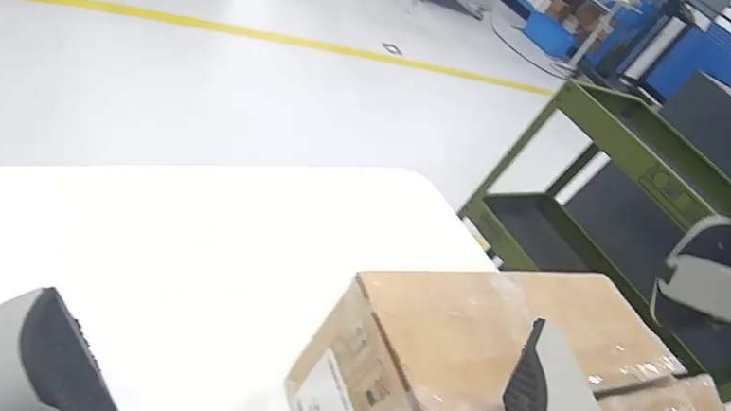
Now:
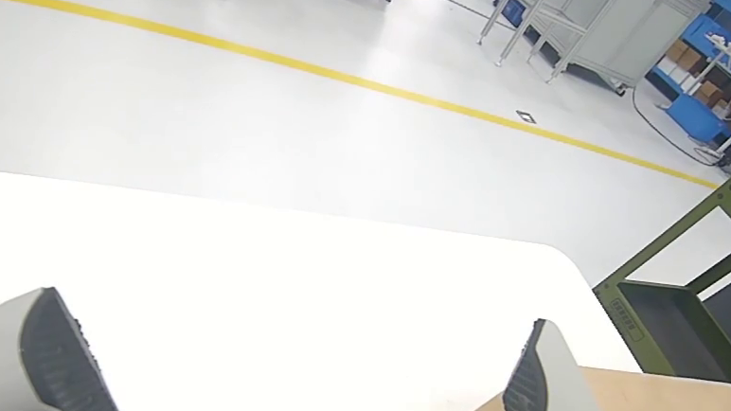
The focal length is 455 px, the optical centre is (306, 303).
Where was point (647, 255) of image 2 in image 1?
[504, 166]
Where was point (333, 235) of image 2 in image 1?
[173, 185]
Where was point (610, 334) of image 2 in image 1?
[467, 243]
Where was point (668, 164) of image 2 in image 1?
[529, 81]
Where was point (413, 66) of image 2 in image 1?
[272, 6]
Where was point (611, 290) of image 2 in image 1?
[477, 205]
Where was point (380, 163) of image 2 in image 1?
[250, 111]
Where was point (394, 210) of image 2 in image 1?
[271, 158]
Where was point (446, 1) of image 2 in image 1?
out of view
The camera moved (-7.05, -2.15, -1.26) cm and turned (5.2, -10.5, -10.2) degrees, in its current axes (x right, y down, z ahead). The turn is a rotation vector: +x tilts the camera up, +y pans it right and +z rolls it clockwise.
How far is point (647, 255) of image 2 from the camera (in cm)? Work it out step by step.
Same point in image 1: (504, 166)
Lens distortion: too large to triangulate
Estimated depth ≈ 99.1 cm
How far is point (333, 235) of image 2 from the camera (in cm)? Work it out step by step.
Same point in image 1: (173, 185)
Lens distortion: small
Corrected for the turn = (173, 185) rotated by (-5.2, 10.5, 10.2) degrees = (279, 218)
Disparity in x = 279 − 333 = -54 px
Pixels from centre = 279 − 306 = -27 px
Depth = (focal length × move right − pixels from centre × move ahead) / disparity = (455 × (-7.05) − (-27) × (-1.26)) / (-54) = (-3207.75 − 34.02) / (-54) = -3241.77 / (-54) = 60.0 cm
